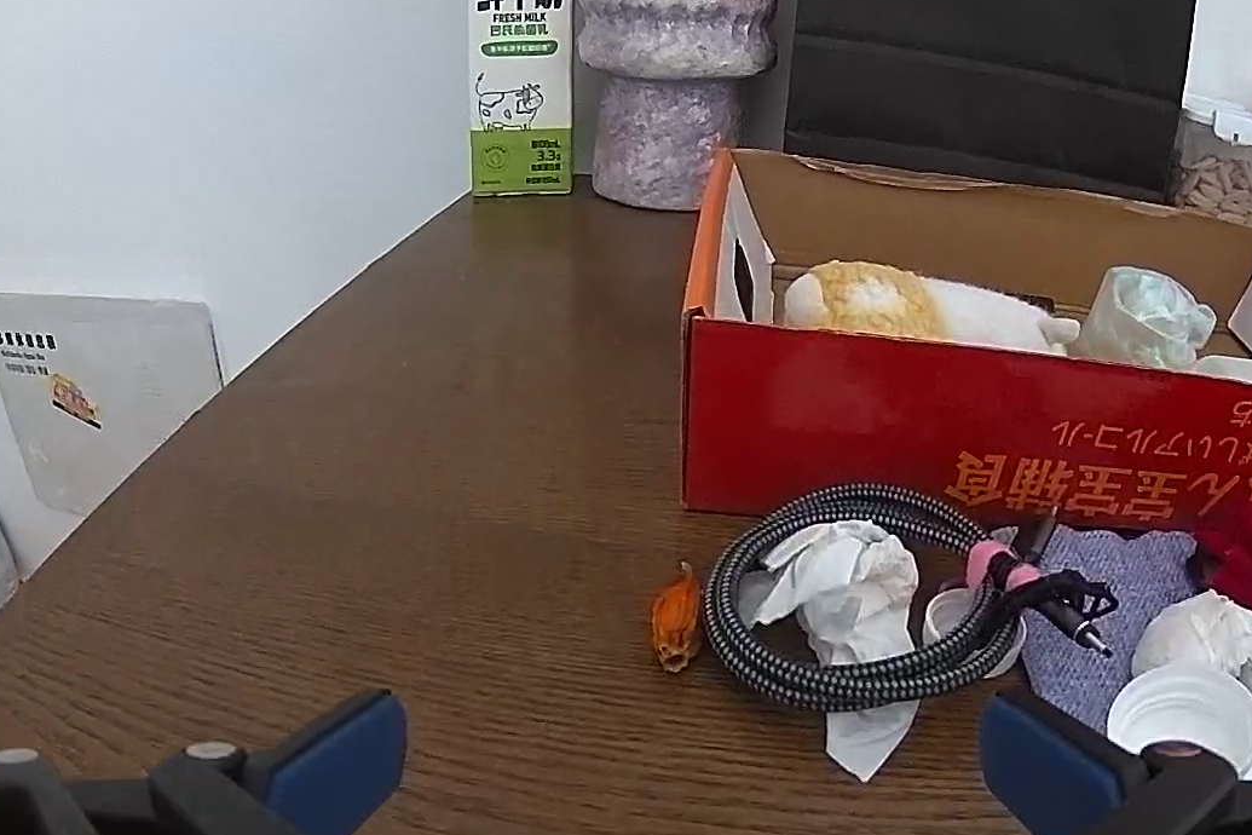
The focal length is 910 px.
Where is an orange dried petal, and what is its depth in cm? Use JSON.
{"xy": [678, 604], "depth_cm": 24.8}
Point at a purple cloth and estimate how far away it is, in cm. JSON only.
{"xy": [1148, 571], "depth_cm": 27.4}
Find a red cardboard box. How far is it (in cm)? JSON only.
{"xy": [785, 413], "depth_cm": 27.8}
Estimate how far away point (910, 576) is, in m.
0.255
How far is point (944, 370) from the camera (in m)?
0.263
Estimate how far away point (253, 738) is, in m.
0.212
